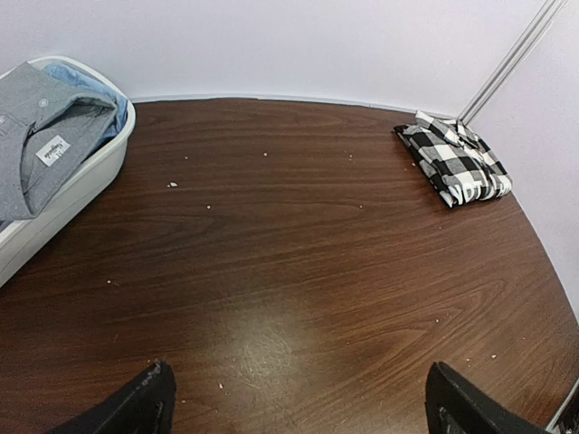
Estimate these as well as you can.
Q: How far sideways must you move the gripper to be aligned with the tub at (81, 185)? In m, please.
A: It's 0.219 m to the left.
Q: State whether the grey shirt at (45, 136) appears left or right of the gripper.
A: The answer is left.
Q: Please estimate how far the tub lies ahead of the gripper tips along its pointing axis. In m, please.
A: I'd say 0.180 m.
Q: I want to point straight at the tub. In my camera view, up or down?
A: Looks like up.
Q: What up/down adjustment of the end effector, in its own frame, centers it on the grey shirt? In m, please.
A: You need 0.077 m up.
